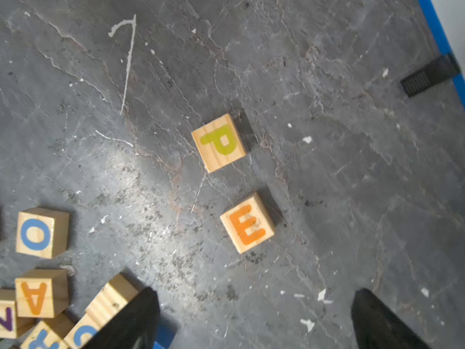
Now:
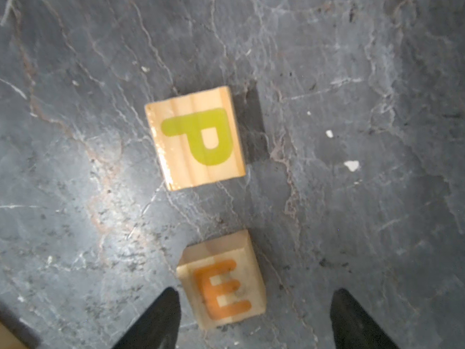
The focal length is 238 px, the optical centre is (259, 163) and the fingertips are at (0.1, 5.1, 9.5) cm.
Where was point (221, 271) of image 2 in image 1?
[244, 212]
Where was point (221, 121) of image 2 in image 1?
[228, 130]
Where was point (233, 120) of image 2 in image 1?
[234, 128]
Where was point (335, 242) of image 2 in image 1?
[311, 188]
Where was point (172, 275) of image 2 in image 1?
[219, 231]
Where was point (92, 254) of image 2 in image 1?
[173, 226]
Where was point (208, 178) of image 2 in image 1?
[227, 161]
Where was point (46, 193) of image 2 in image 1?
[146, 195]
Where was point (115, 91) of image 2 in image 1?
[175, 132]
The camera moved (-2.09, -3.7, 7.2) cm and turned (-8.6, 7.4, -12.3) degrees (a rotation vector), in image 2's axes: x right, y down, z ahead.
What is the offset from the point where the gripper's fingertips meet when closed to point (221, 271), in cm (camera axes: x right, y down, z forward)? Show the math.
In image 1: (244, 212)
Lens distortion: small
With the camera's turn undone = (244, 212) rotated by (8.6, -7.4, 12.3) degrees = (207, 169)
Shift in y = 169 − 271 = -102 px
Pixels from centre = 169 − 163 = 6 px
Depth = (focal length × move down − pixels from centre × move ahead) / shift = (238 × (-3.7) − 6 × 7.2) / (-102) = (-880.6 − 43.2) / (-102) = -923.8 / (-102) = 9.1 cm
Right of the camera ≈ -1.4 cm
Down from the camera ≈ 3.8 cm
From the fingertips = (right, down, depth) − fingertips = (-1.4, 3.8, 9.1) − (0.1, 5.1, 9.5) = (-1.5, -1.3, -0.4) cm
Is that point where the fingertips would close? maybe
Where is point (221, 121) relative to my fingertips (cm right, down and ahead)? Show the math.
In image 1: (228, 130)
Lens distortion: small
With the camera's turn undone = (228, 130) rotated by (8.6, -7.4, 12.3) degrees = (207, 82)
Shift in y = 82 − 121 = -39 px
Pixels from centre = 82 − 163 = -81 px
Depth = (focal length × move down − pixels from centre × move ahead) / shift = (238 × (-3.7) − (-81) × 7.2) / (-39) = (-880.6 − (-583.2)) / (-39) = -297.4 / (-39) = 7.6 cm
Right of the camera = (x − centre x) × depth / focal length = (221 − 259) × 7.6 / 238 = -1.2 cm
Down from the camera = (y − centre y) × depth / focal length = (121 − 163) × 7.6 / 238 = -1.3 cm
From the fingertips = (right, down, depth) − fingertips = (-1.2, -1.3, 7.6) − (0.1, 5.1, 9.5) = (-1.3, -6.4, -1.9) cm
Is that point where the fingertips would close? no
